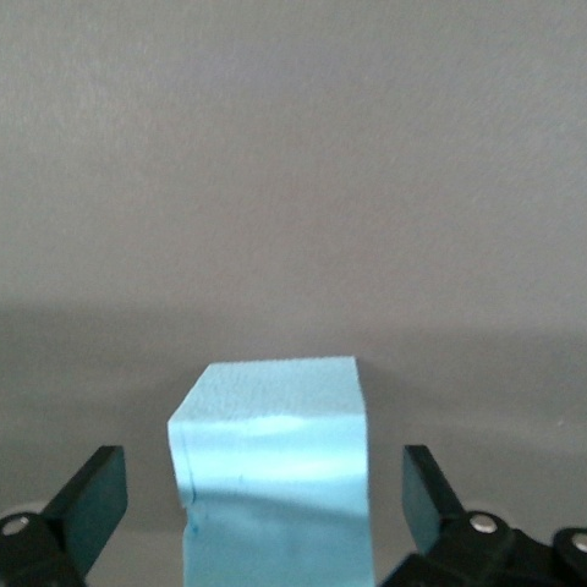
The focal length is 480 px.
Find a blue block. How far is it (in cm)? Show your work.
Pixel: (267, 434)
Edge pixels: (176, 480), (368, 471)
Apparent size = sqrt((368 - 176)**2 + (480 - 471)**2) = 192 px
Physical size ~ 5.4 cm
Distance from the camera = focal length * physical size / apparent size = 480 * 5.4 / 192 = 13.5 cm
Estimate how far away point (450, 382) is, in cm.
18.9
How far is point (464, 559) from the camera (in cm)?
9.4
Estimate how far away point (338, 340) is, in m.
0.19
